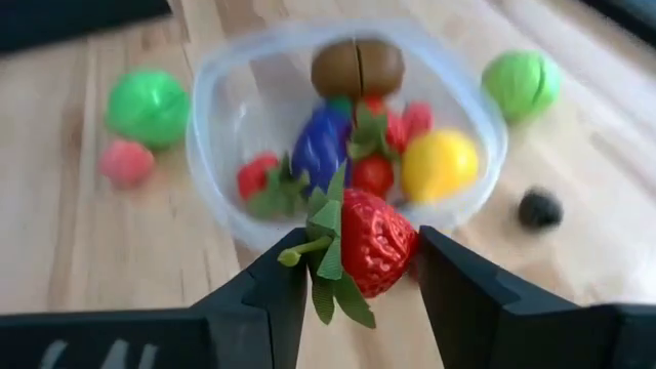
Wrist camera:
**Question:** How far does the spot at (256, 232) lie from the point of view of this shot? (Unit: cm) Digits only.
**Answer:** 14.8

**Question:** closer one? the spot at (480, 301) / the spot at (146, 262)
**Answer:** spot at (480, 301)

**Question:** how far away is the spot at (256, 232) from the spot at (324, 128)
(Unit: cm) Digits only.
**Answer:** 7.5

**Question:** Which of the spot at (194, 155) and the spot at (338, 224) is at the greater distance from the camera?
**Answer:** spot at (194, 155)

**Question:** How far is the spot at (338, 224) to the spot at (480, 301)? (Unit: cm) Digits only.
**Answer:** 4.2

